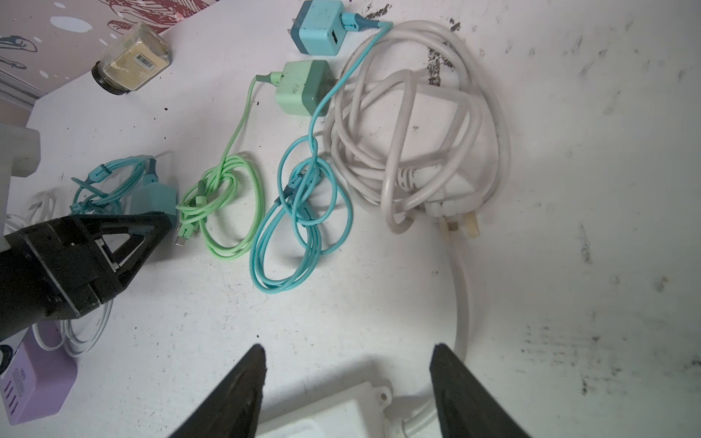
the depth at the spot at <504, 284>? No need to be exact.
roughly 15 centimetres
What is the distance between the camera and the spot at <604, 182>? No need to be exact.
roughly 14 centimetres
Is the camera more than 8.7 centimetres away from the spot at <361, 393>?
yes
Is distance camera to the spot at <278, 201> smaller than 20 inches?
yes
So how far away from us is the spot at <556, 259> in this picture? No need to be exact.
roughly 14 centimetres
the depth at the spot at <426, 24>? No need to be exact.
roughly 21 centimetres
